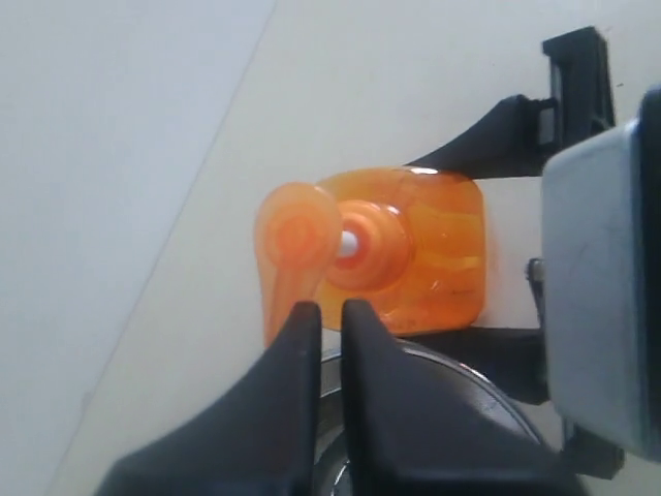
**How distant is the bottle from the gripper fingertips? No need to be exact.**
80 mm

